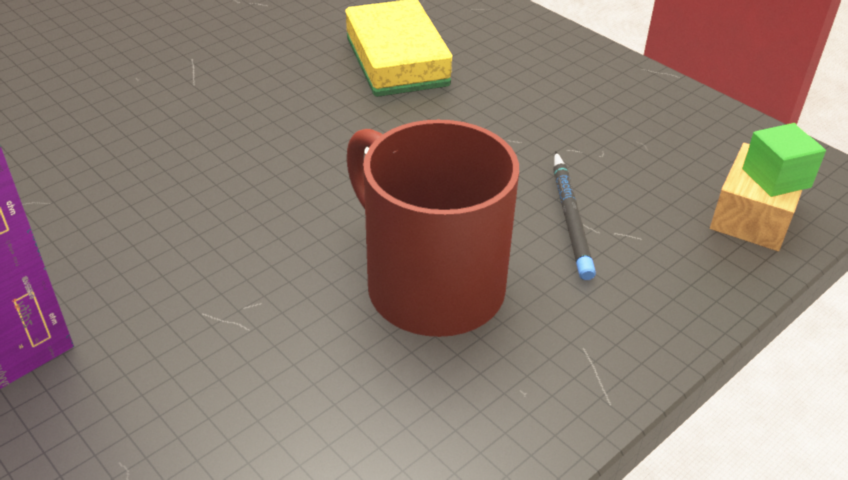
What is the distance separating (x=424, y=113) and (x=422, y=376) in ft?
0.761

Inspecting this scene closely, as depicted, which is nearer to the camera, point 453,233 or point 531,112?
point 453,233

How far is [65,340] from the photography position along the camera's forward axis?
1.464ft

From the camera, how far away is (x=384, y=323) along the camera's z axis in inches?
18.47

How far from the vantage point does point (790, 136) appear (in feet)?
1.644

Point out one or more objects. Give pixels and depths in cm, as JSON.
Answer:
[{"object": "block", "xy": [752, 209], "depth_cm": 50.8}, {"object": "mug", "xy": [431, 247], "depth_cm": 42.1}]

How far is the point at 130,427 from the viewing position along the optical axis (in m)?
0.417

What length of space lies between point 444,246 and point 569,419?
10.2 cm

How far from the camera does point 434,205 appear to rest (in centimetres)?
49.8

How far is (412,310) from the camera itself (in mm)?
453

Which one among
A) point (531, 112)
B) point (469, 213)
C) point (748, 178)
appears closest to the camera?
point (469, 213)

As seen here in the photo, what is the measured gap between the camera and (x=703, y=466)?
1.418 m

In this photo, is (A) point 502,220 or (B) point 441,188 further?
(B) point 441,188

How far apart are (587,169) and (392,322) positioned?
183mm

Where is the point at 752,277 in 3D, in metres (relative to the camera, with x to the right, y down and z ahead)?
(0.184, 0.021, 0.500)

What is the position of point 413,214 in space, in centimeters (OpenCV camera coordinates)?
(-0.5, -1.2, 41.1)

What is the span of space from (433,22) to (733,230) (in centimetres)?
30.7

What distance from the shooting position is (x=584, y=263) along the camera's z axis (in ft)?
1.619
